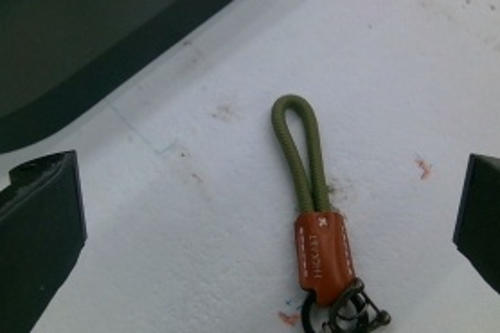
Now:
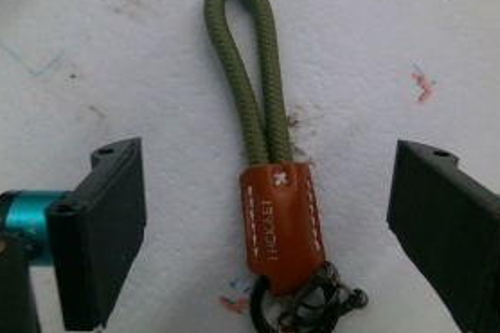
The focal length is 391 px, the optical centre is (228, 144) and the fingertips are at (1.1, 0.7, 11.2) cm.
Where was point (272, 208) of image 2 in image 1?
[317, 241]
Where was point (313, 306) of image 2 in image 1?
[348, 318]
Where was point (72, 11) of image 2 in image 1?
[185, 115]
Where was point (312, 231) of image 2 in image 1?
[345, 260]
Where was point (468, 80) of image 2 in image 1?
[457, 164]
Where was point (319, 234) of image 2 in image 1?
[351, 264]
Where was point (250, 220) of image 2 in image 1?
[302, 251]
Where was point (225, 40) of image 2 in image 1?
[285, 133]
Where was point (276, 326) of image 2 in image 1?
[320, 332]
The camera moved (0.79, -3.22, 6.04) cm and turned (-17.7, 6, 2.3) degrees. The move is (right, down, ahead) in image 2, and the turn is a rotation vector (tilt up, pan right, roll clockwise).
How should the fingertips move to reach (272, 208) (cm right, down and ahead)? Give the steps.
In image 1: (317, 241)
Lens distortion: small
With the camera's turn undone = (317, 241) rotated by (17.7, -6, -2.3) degrees = (274, 115)
Disparity in y = 115 - 208 = -93 px
Pixels from centre = 115 - 144 = -29 px
Depth = (focal length × move down - pixels from centre × move ahead) / disparity = (391 × (-3.22) - (-29) × 6.04) / (-93) = (-1259.02 - (-175.16)) / (-93) = -1083.86 / (-93) = 11.7 cm
Right of the camera = (x - centre x) × depth / focal length = (272 - 228) × 11.7 / 391 = 1.3 cm
Down from the camera = (y - centre y) × depth / focal length = (208 - 144) × 11.7 / 391 = 1.9 cm
From the fingertips = (right, down, depth) - fingertips = (1.3, 1.9, 11.7) - (1.1, 0.7, 11.2) = (0.2, 1.2, 0.5) cm
Would closing now pinch that exact spot? maybe
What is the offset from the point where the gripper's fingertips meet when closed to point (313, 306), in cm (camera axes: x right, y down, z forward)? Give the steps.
In image 1: (348, 318)
Lens distortion: small
With the camera's turn undone = (348, 318) rotated by (17.7, -6, -2.3) degrees = (301, 181)
Disparity in y = 181 - 306 = -125 px
Pixels from centre = 181 - 144 = 37 px
Depth = (focal length × move down - pixels from centre × move ahead) / disparity = (391 × (-3.22) - 37 × 6.04) / (-125) = (-1259.02 - 223.48) / (-125) = -1482.5 / (-125) = 11.9 cm
Right of the camera = (x - centre x) × depth / focal length = (313 - 228) × 11.9 / 391 = 2.6 cm
Down from the camera = (y - centre y) × depth / focal length = (306 - 144) × 11.9 / 391 = 4.9 cm
From the fingertips = (right, down, depth) - fingertips = (2.6, 4.9, 11.9) - (1.1, 0.7, 11.2) = (1.5, 4.2, 0.7) cm
Would closing now pinch that exact spot? no
